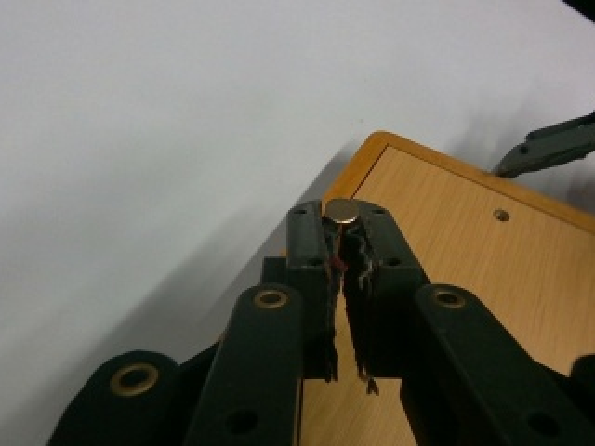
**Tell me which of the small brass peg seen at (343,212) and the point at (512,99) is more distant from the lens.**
the point at (512,99)

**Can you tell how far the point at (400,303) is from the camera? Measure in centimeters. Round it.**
7 centimeters

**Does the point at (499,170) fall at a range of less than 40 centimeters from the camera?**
yep

